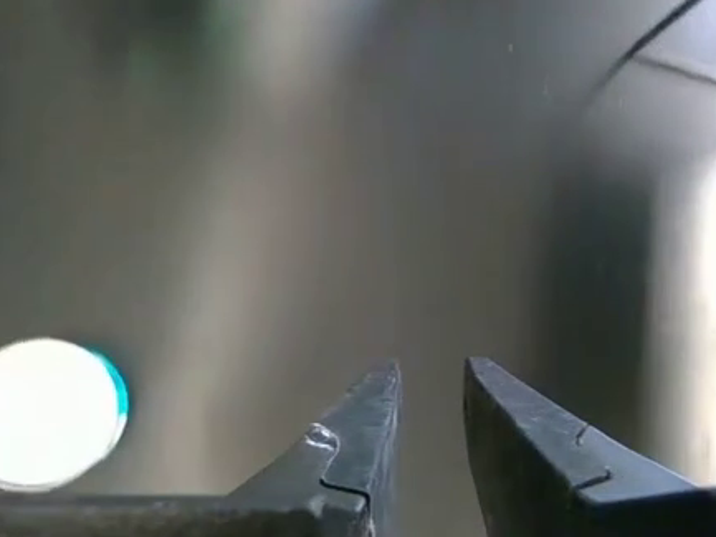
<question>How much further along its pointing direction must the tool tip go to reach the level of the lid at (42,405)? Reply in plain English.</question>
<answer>The fingertips would come level with the lid at (42,405) after a forward move of 6.8 in.</answer>
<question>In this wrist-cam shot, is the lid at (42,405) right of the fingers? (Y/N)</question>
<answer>N</answer>
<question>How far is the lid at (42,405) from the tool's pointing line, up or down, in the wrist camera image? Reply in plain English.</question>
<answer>The end-effector-frame vertical offset from the gripper line to the lid at (42,405) comes out to 4.5 in down.</answer>
